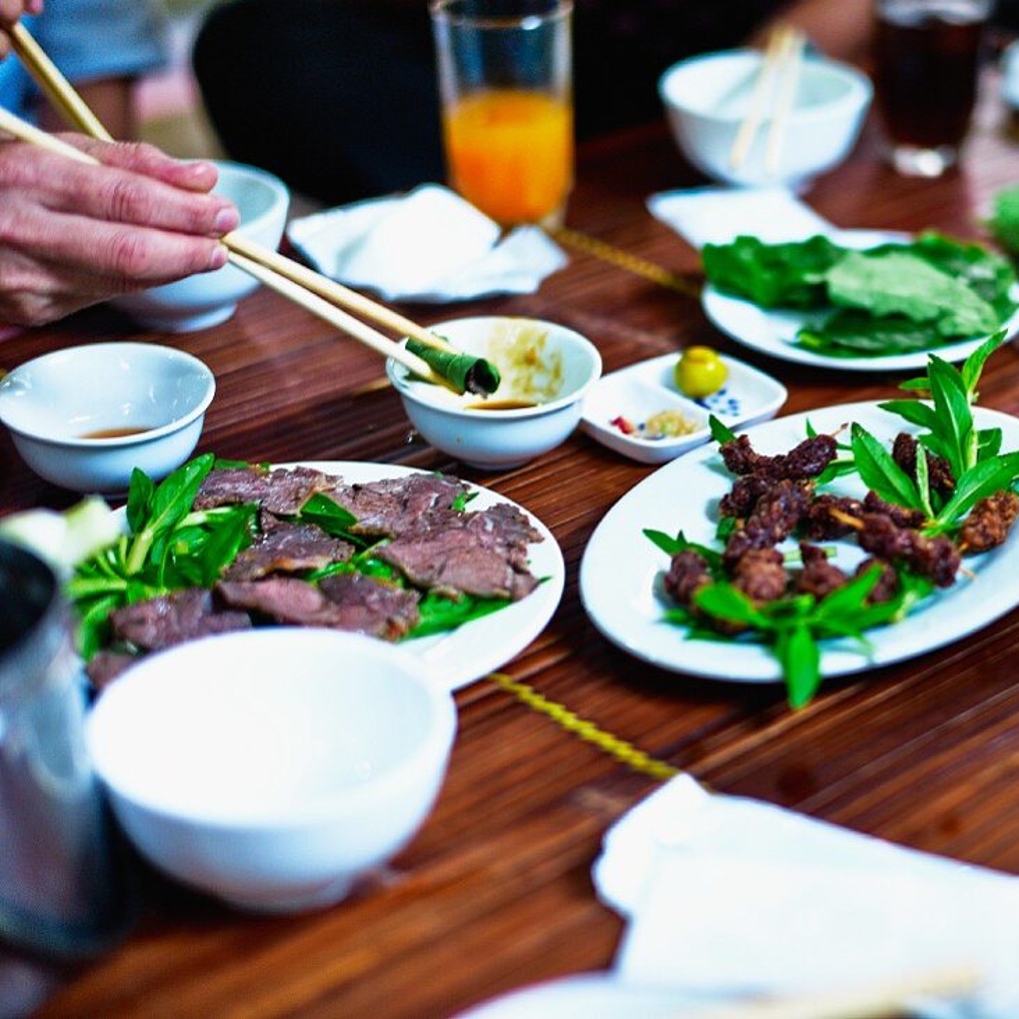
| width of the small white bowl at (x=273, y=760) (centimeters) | 12.3 |
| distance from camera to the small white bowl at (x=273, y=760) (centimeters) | 79.6 |
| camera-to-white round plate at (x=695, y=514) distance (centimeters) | 95.9 |
